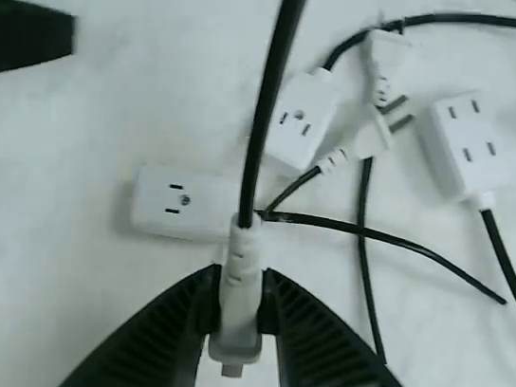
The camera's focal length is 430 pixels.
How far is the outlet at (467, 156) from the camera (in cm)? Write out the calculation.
True size: about 4.9 cm
Edges: (448, 98), (479, 193)
Size in the image = sqrt((479 - 448)^2 + (193 - 98)^2) = 100 px
Depth = focal length * true size / size in the image = 430 * 4.9 / 100 = 21.1 cm
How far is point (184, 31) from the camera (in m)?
0.25
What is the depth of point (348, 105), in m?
0.24
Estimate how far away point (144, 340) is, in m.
0.10
